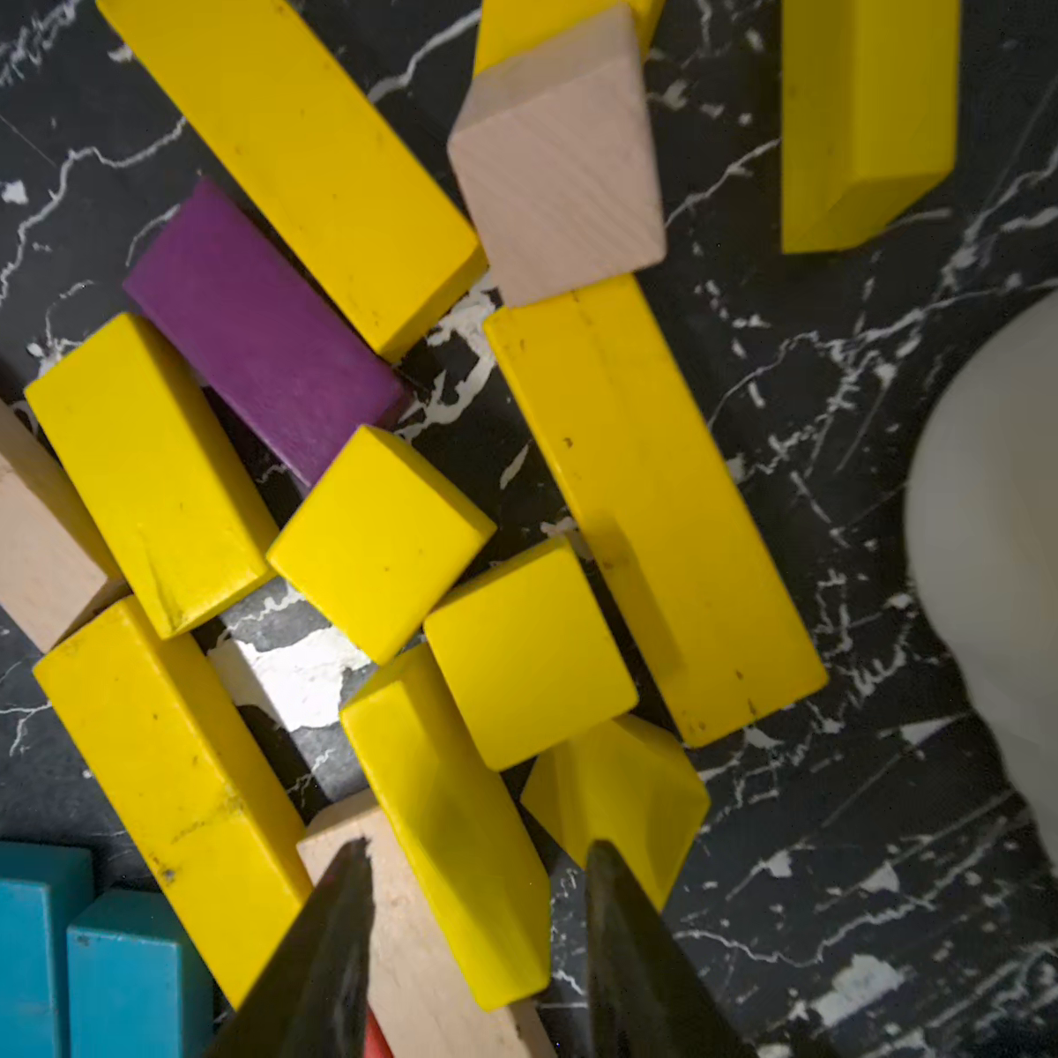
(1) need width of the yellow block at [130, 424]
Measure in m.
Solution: Roughly 0.033m.
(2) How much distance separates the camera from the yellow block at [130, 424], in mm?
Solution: Roughly 127mm.
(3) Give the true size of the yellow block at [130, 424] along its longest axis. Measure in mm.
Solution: Roughly 60mm.
